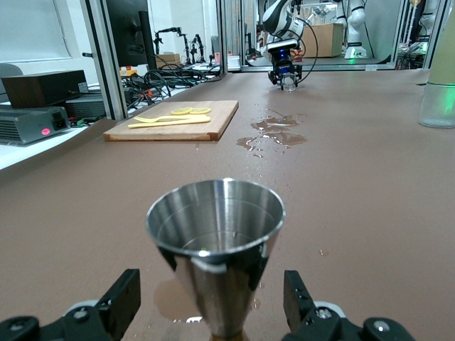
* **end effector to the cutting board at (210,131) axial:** 38.1 cm
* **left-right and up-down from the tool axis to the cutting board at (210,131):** left 2.7 cm / up 11.1 cm
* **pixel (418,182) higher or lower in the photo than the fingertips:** higher
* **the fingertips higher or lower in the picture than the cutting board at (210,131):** lower
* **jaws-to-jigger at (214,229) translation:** right 0.4 cm / up 4.3 cm / back 4.4 cm
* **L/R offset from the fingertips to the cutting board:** left 2.7 cm
